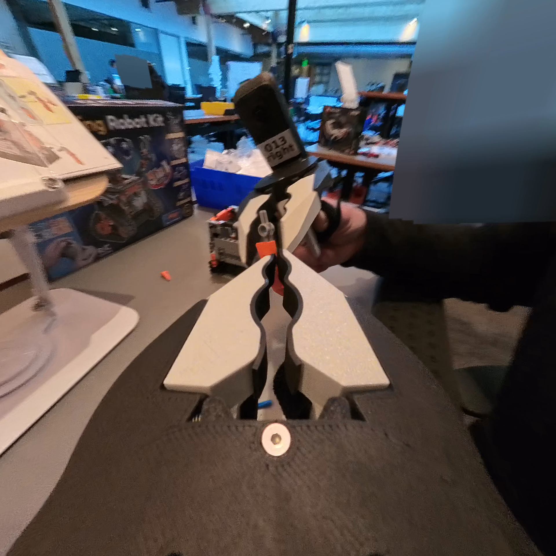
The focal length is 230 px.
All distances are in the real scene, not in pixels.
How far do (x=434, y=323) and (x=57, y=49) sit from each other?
7562 millimetres

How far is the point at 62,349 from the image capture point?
0.880 ft

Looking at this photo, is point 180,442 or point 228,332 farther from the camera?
point 228,332

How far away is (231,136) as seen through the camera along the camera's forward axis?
2.895m

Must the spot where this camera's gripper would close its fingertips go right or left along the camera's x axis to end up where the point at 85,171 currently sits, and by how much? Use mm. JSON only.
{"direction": "left", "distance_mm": 199}

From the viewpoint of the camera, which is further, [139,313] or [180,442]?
[139,313]

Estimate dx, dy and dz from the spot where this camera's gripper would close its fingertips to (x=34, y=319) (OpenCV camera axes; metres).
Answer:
(-0.305, 0.068, 0.141)

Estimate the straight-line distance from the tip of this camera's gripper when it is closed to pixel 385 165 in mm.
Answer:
1604

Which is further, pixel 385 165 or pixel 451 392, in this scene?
pixel 385 165

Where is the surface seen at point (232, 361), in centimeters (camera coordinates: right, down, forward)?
(-1.4, 2.5, 7.0)

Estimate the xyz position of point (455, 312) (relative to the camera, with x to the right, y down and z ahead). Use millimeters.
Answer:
(1081, 207, 1417)

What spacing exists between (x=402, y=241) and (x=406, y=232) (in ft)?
0.042

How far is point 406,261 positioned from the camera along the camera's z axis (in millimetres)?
326

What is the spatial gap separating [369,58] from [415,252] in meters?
6.757

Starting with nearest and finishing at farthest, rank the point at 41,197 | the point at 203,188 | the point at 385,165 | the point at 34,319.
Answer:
the point at 41,197, the point at 34,319, the point at 203,188, the point at 385,165

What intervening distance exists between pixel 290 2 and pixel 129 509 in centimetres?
180.9

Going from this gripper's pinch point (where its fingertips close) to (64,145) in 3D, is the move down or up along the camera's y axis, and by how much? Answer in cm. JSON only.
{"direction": "up", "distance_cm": 11.9}

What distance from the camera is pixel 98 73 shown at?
4.757 metres

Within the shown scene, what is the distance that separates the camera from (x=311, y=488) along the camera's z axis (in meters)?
0.043

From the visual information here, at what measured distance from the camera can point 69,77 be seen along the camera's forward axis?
401.0cm

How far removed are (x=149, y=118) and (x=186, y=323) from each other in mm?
471

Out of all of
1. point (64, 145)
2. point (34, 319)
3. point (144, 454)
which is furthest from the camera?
point (34, 319)

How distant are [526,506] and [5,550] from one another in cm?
36.0

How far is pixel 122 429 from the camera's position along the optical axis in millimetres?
54

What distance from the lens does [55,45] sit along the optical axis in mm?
4464

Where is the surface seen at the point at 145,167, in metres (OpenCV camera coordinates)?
(-0.242, -0.202, 0.426)

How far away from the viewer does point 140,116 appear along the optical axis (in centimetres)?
38.7
